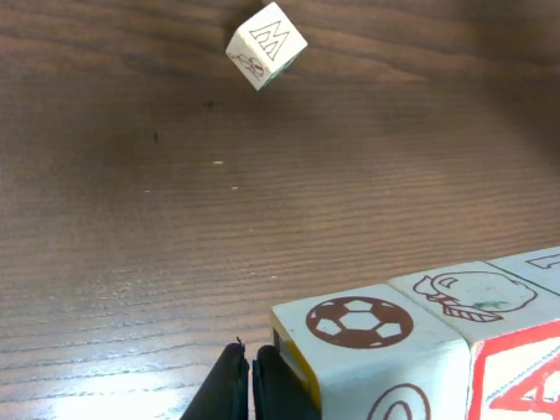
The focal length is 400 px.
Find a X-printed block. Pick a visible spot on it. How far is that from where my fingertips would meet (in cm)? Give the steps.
Where the fingertips would meet: pixel (248, 366), depth ≈ 9.5 cm
X-printed block: pixel (268, 42), depth ≈ 21.8 cm
Ahead = object depth − fingertip depth = 21.8 − 9.5 = 12.3 cm
Right of the fingertips ≈ 0.9 cm
Down from the fingertips ≈ -13.2 cm
Total distance = √(ahead² + right² + down²) = √(12.3² + 0.9² + (-13.2)²) = 18.1 cm
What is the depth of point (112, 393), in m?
0.213
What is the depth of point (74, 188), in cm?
21.4
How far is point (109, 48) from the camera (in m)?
0.223
